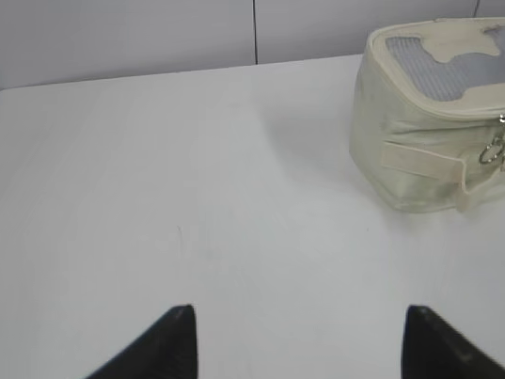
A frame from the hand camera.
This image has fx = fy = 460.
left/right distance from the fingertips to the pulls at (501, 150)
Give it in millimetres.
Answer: right 182 millimetres
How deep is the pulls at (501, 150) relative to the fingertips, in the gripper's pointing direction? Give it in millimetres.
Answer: 300 millimetres
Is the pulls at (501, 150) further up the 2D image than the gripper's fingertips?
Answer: yes
